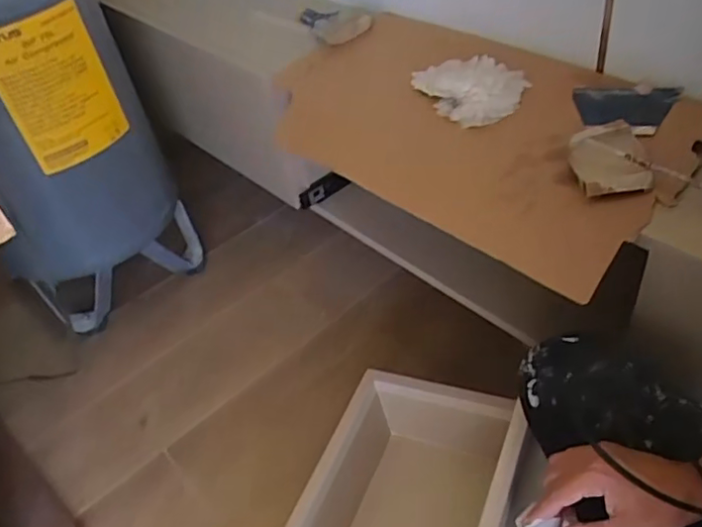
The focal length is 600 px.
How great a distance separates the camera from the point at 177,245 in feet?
4.62

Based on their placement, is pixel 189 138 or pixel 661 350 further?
pixel 189 138

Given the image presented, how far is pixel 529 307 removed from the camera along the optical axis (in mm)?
783

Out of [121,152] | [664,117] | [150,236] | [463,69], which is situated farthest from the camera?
[150,236]

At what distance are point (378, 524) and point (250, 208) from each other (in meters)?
0.90

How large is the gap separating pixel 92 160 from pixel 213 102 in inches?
9.97

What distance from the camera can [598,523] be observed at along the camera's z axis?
20.42 inches

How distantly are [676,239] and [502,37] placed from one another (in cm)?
55.0

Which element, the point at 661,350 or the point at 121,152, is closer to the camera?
the point at 661,350

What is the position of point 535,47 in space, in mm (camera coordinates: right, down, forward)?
(337, -396, 1077)

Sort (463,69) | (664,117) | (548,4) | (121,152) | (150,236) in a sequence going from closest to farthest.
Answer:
(664,117), (463,69), (548,4), (121,152), (150,236)

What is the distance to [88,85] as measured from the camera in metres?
1.06

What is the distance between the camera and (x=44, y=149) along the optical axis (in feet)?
3.46

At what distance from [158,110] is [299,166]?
46.2 centimetres

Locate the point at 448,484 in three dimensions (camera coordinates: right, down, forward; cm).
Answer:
(14.4, 32.8, 88.1)

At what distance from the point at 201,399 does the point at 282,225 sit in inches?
20.87

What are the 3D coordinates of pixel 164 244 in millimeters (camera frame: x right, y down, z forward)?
(-412, -43, 1360)

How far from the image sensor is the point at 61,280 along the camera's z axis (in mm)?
1234

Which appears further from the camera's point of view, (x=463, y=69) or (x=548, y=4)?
(x=548, y=4)

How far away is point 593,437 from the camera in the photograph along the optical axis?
600 mm

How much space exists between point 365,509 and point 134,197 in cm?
74.7

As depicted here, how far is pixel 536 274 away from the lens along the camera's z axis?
0.69 meters

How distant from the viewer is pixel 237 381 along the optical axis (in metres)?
1.21
